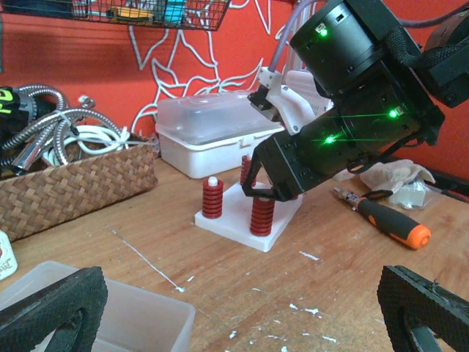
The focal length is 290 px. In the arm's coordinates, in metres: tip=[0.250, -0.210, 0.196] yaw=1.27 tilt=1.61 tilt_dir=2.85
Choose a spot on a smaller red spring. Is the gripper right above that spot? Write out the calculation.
Smaller red spring: at (262, 207)
Spot straight below the gripper: below the picture
Offset right in the picture: about 0.032 m
Offset up in the picture: about 0.255 m
Picture right, in the arm's axes = (cos(yaw), sin(yaw)) = (cos(1.27), sin(1.27)) = (0.296, 0.955)
Picture up, in the arm's axes = (-sin(yaw), cos(yaw)) = (-0.955, 0.296)
Move = offset right * picture right + offset up * picture up = 0.032 * (0.296, 0.955) + 0.255 * (-0.955, 0.296) = (-0.234, 0.106) m
Goal = tip + move = (0.250, -0.210) + (-0.234, 0.106) = (0.016, -0.104) m
Distance to move = sqrt((-0.234)^2 + 0.106^2) = 0.257 m
Lined up (within 0.02 m)? 0.257 >= 0.02, so no
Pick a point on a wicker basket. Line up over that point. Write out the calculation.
Wicker basket: at (47, 197)
Spot straight below the gripper: below the picture
Offset right in the picture: about -0.251 m
Offset up in the picture: about 0.254 m
Picture right, in the arm's axes = (cos(yaw), sin(yaw)) = (cos(1.27), sin(1.27)) = (0.296, 0.955)
Picture up, in the arm's axes = (-sin(yaw), cos(yaw)) = (-0.955, 0.296)
Move = offset right * picture right + offset up * picture up = -0.251 * (0.296, 0.955) + 0.254 * (-0.955, 0.296) = (-0.317, -0.165) m
Goal = tip + move = (0.250, -0.210) + (-0.317, -0.165) = (-0.067, -0.375) m
Distance to move = sqrt((-0.317)^2 + (-0.165)^2) = 0.357 m
Lined up already (within 0.02 m)? 0.357 >= 0.02, so no
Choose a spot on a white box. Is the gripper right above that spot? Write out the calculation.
White box: at (142, 320)
Spot straight below the gripper: below the picture
Offset right in the picture: about -0.074 m
Offset up in the picture: about 0.091 m
Picture right, in the arm's axes = (cos(yaw), sin(yaw)) = (cos(1.27), sin(1.27)) = (0.296, 0.955)
Picture up, in the arm's axes = (-sin(yaw), cos(yaw)) = (-0.955, 0.296)
Move = offset right * picture right + offset up * picture up = -0.074 * (0.296, 0.955) + 0.091 * (-0.955, 0.296) = (-0.109, -0.044) m
Goal = tip + move = (0.250, -0.210) + (-0.109, -0.044) = (0.141, -0.254) m
Distance to move = sqrt((-0.109)^2 + (-0.044)^2) = 0.118 m
Lined up (within 0.02 m)? 0.118 >= 0.02, so no
